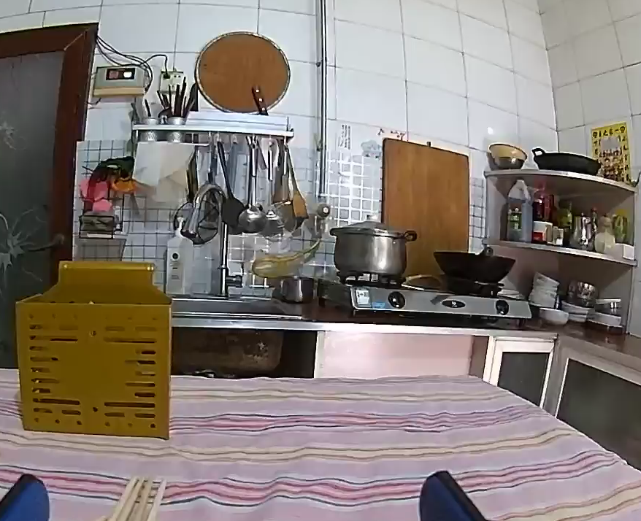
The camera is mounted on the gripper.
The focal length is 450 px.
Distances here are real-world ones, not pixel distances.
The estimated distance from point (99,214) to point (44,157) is 38 cm.
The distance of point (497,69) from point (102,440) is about 237 cm.
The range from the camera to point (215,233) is 160 cm.
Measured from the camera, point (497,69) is 207 cm away.
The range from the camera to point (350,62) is 183 cm.
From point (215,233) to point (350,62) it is 96 cm.
